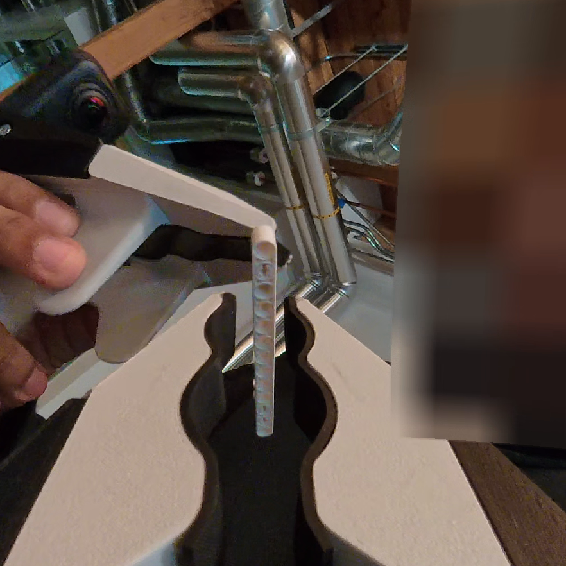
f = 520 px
Input: Which one is more distant from the lens: the point at (x=38, y=261) or the point at (x=140, y=262)?
Output: The point at (x=140, y=262).
Input: distance from camera to the white beam located at (x=264, y=374)?
Output: About 16.0 cm.
Input: How much distance separates the camera from the point at (x=95, y=316)?
Output: About 21.9 cm.
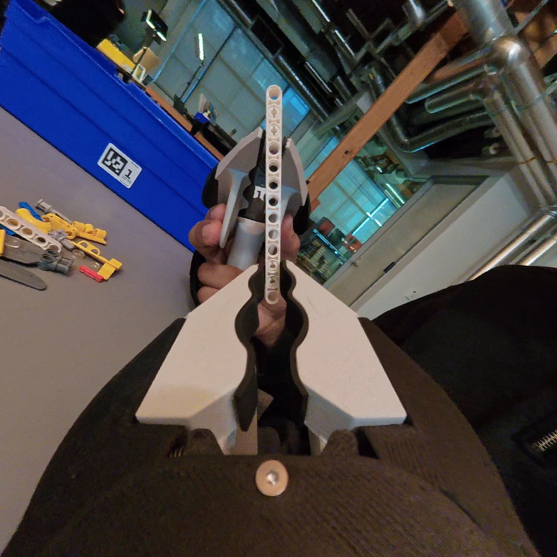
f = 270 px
Input: Which one is more distant from the lens: the grey table located at (x=55, y=353) or the point at (x=438, y=47)?
Output: The point at (x=438, y=47).
Input: distance from camera to the blue bin located at (x=91, y=106)?
Output: About 30.0 cm.
Input: How much distance separates the camera from the point at (x=203, y=336)?
Output: About 8.6 cm.
